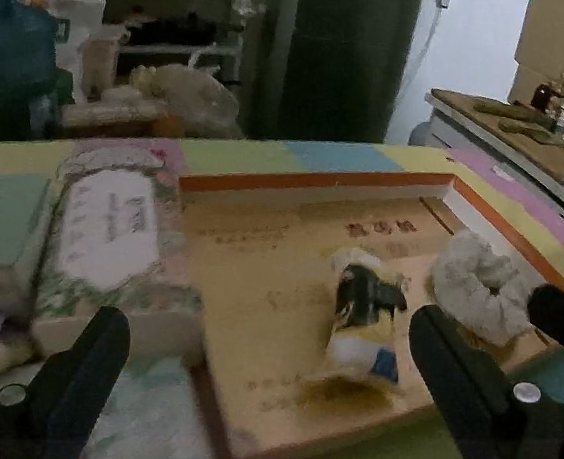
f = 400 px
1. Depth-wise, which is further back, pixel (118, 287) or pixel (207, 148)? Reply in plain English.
That's pixel (207, 148).
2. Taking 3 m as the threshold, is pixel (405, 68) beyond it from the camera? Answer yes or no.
No.
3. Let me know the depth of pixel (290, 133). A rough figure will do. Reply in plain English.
The camera is 2.03 m from pixel (290, 133).
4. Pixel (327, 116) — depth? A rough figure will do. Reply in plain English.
Depth: 2.04 m.
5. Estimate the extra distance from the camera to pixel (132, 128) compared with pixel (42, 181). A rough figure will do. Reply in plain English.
Something like 0.70 m.
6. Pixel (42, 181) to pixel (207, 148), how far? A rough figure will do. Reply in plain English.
It's about 0.24 m.
